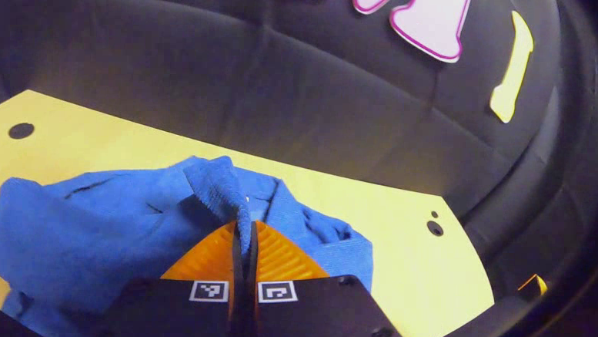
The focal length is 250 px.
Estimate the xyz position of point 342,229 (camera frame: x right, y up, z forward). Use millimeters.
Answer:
(74, -113, 391)

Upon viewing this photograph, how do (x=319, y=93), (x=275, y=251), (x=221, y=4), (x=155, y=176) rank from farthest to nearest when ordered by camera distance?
(x=319, y=93) > (x=155, y=176) > (x=221, y=4) > (x=275, y=251)

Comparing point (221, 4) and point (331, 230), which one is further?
point (331, 230)

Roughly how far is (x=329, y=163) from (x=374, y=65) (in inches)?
9.08

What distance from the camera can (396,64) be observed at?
35.0 cm

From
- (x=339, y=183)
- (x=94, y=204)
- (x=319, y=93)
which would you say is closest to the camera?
(x=94, y=204)

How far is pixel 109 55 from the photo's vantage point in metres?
0.269

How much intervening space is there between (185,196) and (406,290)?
389 millimetres

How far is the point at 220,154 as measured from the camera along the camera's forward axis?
42.5 cm

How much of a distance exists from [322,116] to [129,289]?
39.2 centimetres

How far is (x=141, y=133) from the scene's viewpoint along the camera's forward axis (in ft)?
1.236

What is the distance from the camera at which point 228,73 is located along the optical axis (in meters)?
0.333

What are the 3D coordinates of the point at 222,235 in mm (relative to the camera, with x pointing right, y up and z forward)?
(-39, -42, 124)

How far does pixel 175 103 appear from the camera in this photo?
358 millimetres

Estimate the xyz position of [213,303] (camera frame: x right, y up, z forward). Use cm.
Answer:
(-2.4, -5.2, 6.7)

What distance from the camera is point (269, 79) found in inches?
13.73

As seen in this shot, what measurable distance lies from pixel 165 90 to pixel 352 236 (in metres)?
0.405

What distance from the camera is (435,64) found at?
354 mm

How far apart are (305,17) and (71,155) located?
0.430 meters

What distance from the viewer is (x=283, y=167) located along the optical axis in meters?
0.473

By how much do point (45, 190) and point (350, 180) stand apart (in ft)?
1.784

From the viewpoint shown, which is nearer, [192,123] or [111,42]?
[111,42]

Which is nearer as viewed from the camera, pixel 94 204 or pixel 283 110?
pixel 94 204
